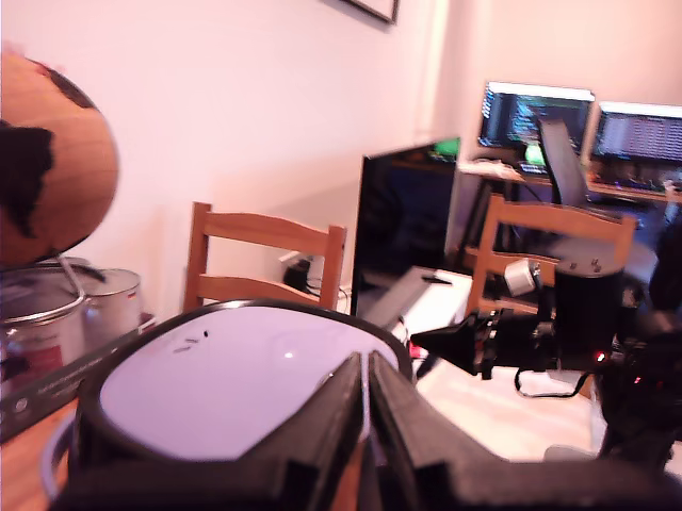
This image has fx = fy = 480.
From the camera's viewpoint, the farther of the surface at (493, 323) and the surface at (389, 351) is the surface at (493, 323).
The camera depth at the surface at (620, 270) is 17.1 inches.
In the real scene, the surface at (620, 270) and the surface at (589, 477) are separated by 17.3 inches, point to point.
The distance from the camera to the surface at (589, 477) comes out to 2.1 inches.
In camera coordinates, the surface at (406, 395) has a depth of 4.0 inches.
